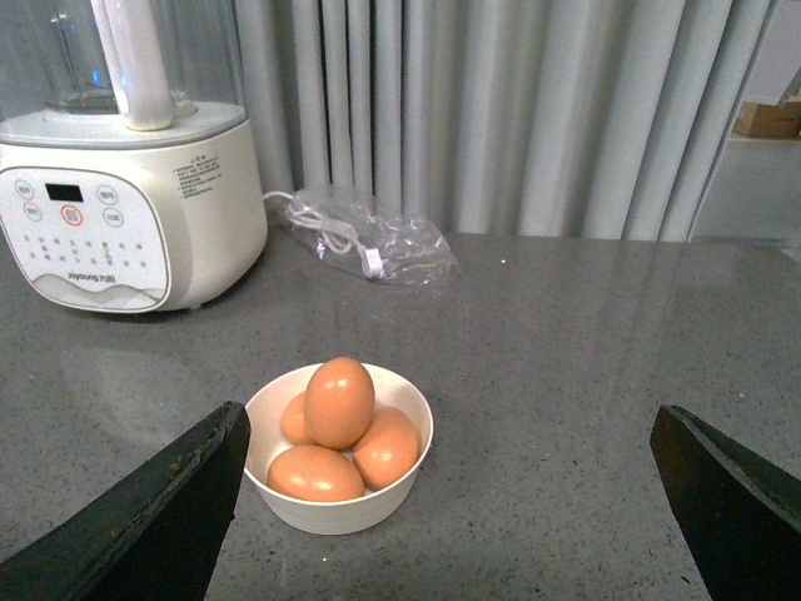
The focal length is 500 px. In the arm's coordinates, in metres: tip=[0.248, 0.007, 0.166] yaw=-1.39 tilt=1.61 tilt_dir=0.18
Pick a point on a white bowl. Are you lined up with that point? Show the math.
White bowl: at (357, 513)
Spot straight below the gripper: below the image
Error right in the image ~ -0.034 m
Error up in the image ~ 0.107 m
Image right, in the arm's axes = (cos(yaw), sin(yaw)) = (cos(-1.39), sin(-1.39)) = (0.180, -0.984)
Image up, in the arm's axes = (-sin(yaw), cos(yaw)) = (0.984, 0.180)
Move = error right * image right + error up * image up = -0.034 * (0.180, -0.984) + 0.107 * (0.984, 0.180) = (0.099, 0.053) m
New position = tip + move = (0.248, 0.007) + (0.099, 0.053) = (0.347, 0.060) m
Length of the move = sqrt(0.099**2 + 0.053**2) = 0.112 m
Lined up (within 0.02 m)? 0.112 >= 0.02, so no
